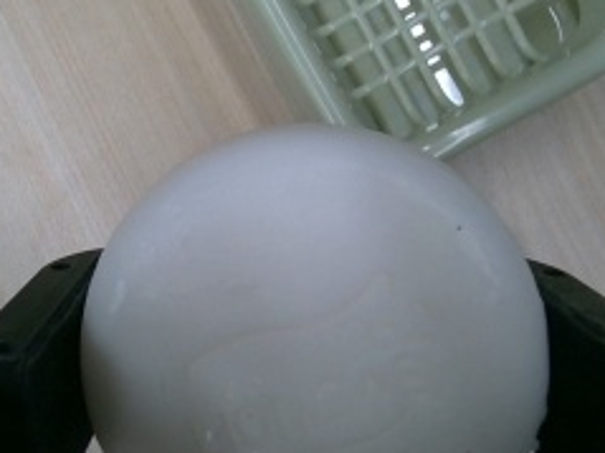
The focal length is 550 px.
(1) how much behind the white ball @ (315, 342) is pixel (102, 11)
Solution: 9.7 centimetres
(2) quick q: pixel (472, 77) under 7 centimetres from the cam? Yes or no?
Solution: No
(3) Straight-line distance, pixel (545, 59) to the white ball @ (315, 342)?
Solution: 12.1 centimetres
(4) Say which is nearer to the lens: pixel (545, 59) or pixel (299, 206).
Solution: Pixel (299, 206)
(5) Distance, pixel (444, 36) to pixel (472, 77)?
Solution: 1.4 centimetres
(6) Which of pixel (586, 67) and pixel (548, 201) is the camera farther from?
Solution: Pixel (548, 201)
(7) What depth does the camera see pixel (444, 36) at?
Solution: 16.1 centimetres
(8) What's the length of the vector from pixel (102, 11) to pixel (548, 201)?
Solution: 14.7 centimetres
